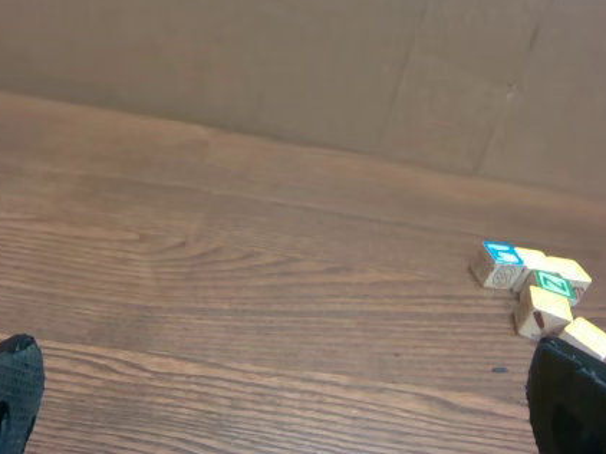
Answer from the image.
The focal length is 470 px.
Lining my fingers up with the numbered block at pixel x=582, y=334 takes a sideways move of 22.5 centimetres to the right.
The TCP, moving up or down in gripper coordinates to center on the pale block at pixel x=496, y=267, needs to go 16.5 centimetres down.
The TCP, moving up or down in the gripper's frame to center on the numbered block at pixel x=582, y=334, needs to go 16.9 centimetres down.
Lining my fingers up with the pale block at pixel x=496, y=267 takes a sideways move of 19.2 centimetres to the right.
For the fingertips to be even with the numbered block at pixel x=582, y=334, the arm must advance 19.3 centimetres.
